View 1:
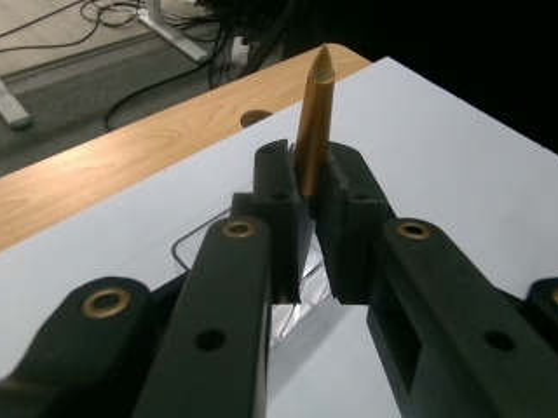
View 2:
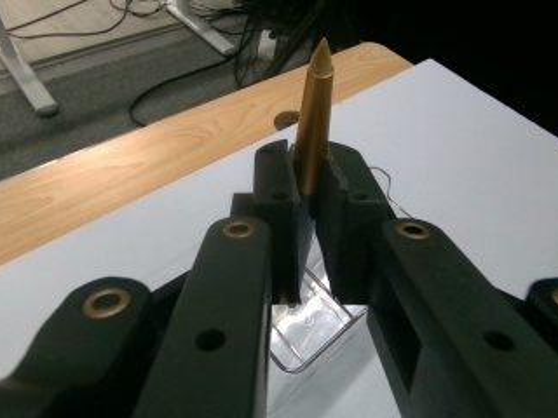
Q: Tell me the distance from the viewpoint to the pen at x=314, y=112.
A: The camera is 9.7 centimeters from the pen at x=314, y=112.
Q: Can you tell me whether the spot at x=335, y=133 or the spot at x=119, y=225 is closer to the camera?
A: Pretty sure it's the spot at x=119, y=225.
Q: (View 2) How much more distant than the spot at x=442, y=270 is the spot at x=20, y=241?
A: I'd say 23.9 centimeters.
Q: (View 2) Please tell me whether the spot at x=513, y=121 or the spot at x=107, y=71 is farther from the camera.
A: The farther one is the spot at x=107, y=71.
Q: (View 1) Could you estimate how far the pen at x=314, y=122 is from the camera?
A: 9.8 centimeters from the camera.
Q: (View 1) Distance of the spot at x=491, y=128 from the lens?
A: Depth: 48.3 centimeters.
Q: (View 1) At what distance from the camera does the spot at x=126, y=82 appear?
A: The depth is 151.1 centimeters.
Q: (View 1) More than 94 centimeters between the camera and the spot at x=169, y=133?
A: No.
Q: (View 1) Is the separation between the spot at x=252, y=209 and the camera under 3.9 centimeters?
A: No.
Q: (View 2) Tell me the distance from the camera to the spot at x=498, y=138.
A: Its depth is about 43.8 centimeters.
